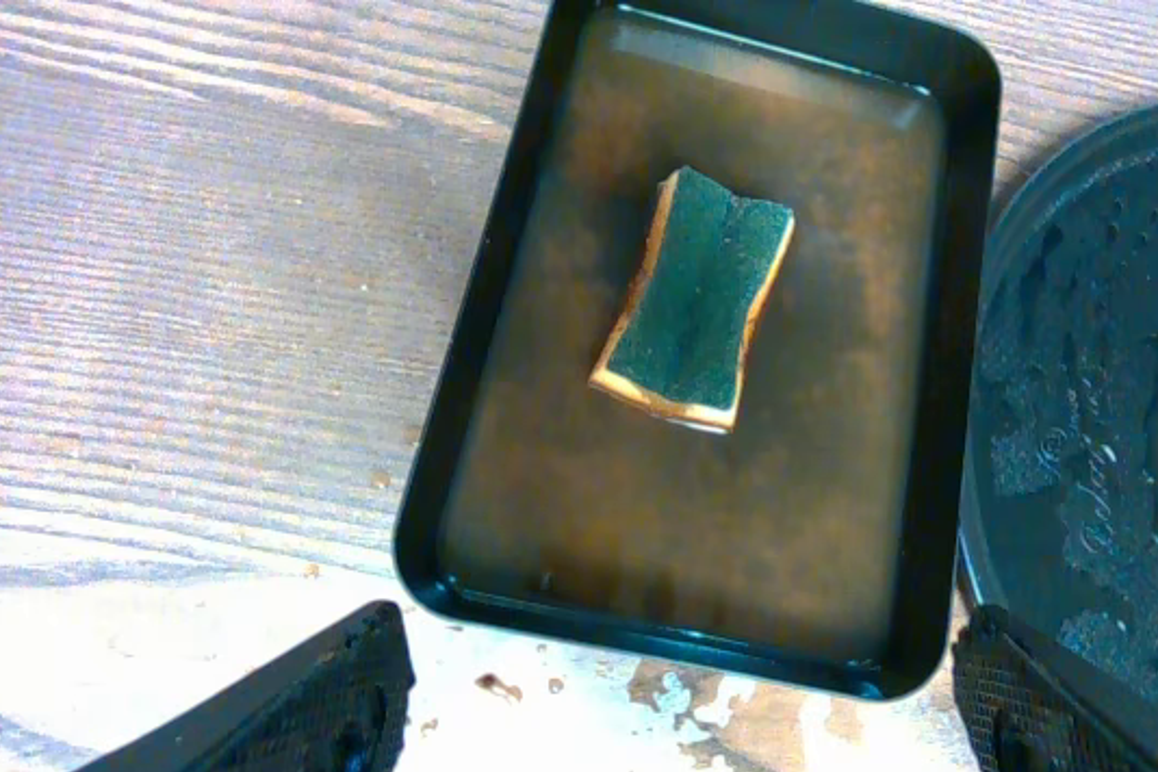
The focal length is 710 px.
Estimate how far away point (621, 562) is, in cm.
26.4
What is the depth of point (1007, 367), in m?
0.305
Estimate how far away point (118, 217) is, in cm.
26.9
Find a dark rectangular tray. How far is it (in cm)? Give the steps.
Location: (744, 551)
Edges: (471, 275), (968, 370)
Apparent span = sqrt((968 - 471)^2 + (370 - 275)^2) = 506 px
True span ≈ 19.0 cm
Distance = focal length * true span / apparent span = 710 * 19.0 / 506 = 26.7 cm
